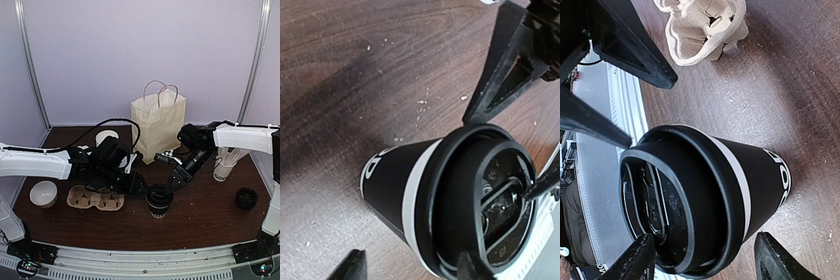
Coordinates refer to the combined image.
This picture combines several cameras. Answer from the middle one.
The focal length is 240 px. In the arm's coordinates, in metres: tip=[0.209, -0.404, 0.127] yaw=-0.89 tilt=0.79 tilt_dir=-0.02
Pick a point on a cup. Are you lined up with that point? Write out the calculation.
Cup: at (405, 190)
Where the gripper would land if it went straight down: (337, 216)
Offset right in the picture ~ 0.009 m
Offset up in the picture ~ 0.029 m
Picture right, in the arm's axes = (cos(yaw), sin(yaw)) = (cos(-0.89), sin(-0.89)) = (0.629, -0.777)
Picture up, in the arm's axes = (-sin(yaw), cos(yaw)) = (0.777, 0.629)
Move = offset right * picture right + offset up * picture up = 0.009 * (0.629, -0.777) + 0.029 * (0.777, 0.629) = (0.028, 0.011) m
New position = tip + move = (0.209, -0.404) + (0.028, 0.011) = (0.237, -0.393) m
Length of the move = sqrt(0.028**2 + 0.011**2) = 0.030 m
Lined up (within 0.02 m)? 0.030 >= 0.02, so no
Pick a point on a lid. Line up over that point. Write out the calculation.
Lid: at (490, 200)
Where the gripper would land if it went straight down: (337, 216)
Offset right in the picture ~ 0.035 m
Offset up in the picture ~ 0.024 m
Picture right, in the arm's axes = (cos(yaw), sin(yaw)) = (cos(-0.89), sin(-0.89)) = (0.629, -0.777)
Picture up, in the arm's axes = (-sin(yaw), cos(yaw)) = (0.777, 0.629)
Move = offset right * picture right + offset up * picture up = 0.035 * (0.629, -0.777) + 0.024 * (0.777, 0.629) = (0.041, -0.012) m
New position = tip + move = (0.209, -0.404) + (0.041, -0.012) = (0.250, -0.416) m
Length of the move = sqrt(0.041**2 + (-0.012)**2) = 0.043 m
Lined up to begin with (within 0.02 m)? 0.043 >= 0.02, so no
